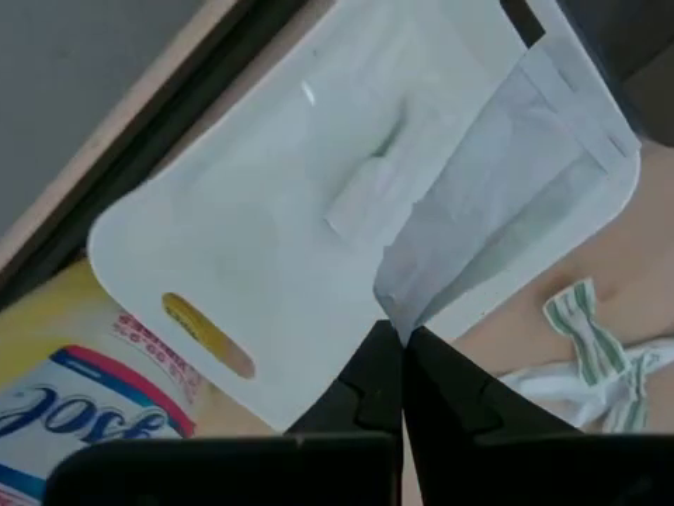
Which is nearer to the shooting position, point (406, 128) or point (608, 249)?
point (406, 128)

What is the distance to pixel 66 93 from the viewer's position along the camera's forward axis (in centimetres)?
84.6

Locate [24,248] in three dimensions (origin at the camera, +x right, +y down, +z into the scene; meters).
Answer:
(-0.157, -0.002, 0.233)

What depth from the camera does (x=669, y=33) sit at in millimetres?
226

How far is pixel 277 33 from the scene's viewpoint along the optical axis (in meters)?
0.215

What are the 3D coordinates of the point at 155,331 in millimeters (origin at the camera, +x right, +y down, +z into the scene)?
(-68, 29, 172)

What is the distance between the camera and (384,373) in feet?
0.251

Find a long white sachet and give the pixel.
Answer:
[503, 155]

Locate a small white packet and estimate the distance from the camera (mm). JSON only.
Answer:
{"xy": [361, 197], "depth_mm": 248}

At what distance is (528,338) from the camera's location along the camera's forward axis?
0.947 ft

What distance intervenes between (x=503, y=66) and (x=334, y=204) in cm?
11.1

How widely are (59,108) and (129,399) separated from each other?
0.896 m

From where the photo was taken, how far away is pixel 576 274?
27.4cm

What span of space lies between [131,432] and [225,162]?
142mm

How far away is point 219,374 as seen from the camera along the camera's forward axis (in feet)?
0.625

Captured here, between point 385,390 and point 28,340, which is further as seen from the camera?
point 28,340

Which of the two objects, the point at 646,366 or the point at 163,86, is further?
the point at 646,366

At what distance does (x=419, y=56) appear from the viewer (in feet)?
0.736

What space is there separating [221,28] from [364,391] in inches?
7.45
